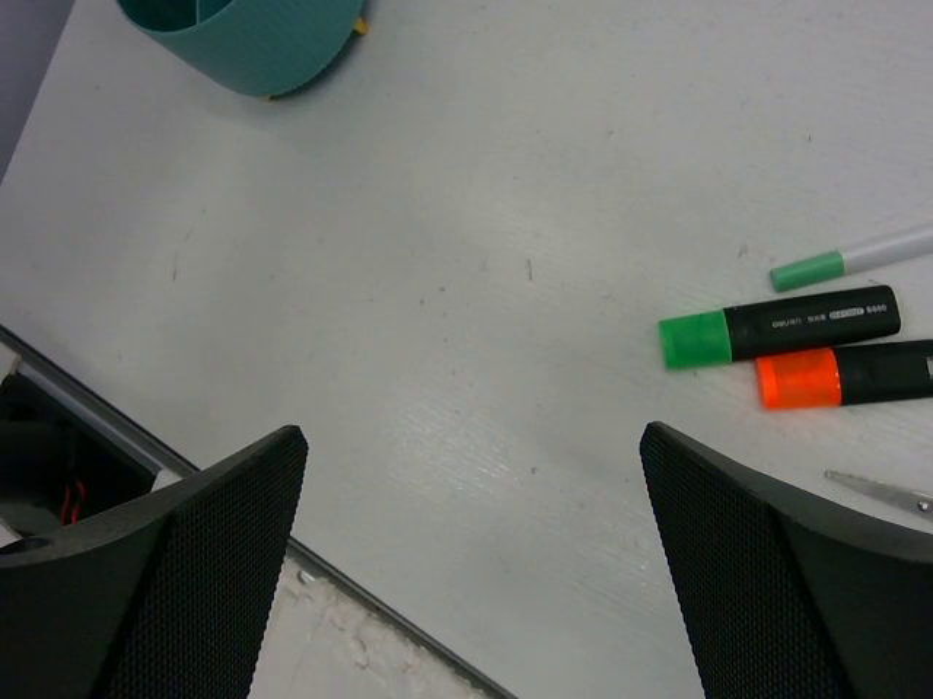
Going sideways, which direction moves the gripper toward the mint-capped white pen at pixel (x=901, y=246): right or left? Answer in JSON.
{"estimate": "right"}
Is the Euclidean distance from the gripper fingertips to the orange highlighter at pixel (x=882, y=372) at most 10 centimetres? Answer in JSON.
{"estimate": false}
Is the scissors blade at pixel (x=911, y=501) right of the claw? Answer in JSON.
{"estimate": true}
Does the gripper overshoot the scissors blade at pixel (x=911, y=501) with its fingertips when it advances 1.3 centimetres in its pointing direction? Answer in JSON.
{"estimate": false}
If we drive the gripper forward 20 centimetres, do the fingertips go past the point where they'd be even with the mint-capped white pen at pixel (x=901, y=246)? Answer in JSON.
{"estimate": true}
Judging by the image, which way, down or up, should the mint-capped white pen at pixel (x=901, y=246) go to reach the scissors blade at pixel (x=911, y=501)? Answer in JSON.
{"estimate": "down"}
